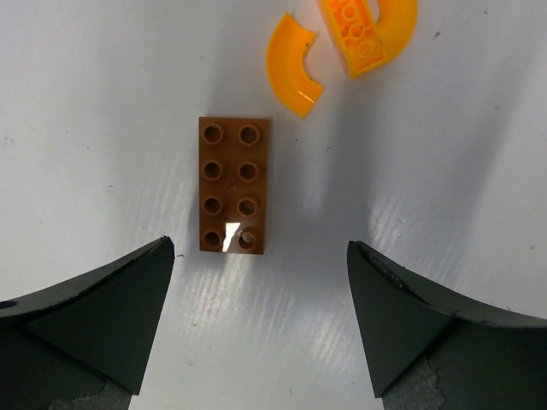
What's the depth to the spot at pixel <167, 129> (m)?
0.161 m
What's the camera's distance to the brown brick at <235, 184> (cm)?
15.5 cm
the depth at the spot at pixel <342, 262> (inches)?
6.6 in
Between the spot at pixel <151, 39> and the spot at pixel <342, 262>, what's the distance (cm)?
13.9 cm
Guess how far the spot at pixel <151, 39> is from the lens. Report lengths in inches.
6.0 in
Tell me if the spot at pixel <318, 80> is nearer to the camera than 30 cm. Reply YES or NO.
YES
